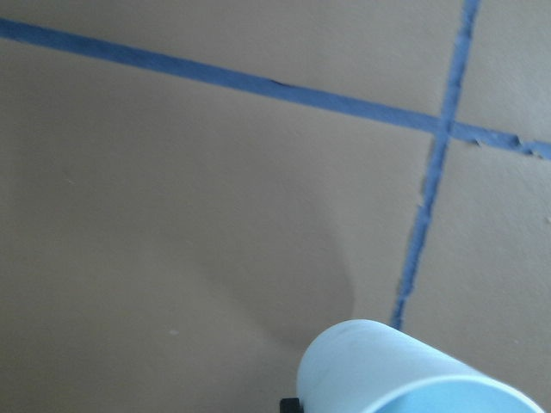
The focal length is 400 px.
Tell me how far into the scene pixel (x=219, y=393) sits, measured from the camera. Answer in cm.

22.8 cm

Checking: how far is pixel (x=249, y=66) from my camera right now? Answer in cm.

21.8 cm

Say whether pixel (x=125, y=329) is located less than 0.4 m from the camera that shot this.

yes

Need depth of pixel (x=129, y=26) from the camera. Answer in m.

0.210 m

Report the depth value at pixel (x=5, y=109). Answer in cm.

20.7 cm

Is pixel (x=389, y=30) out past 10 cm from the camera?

yes

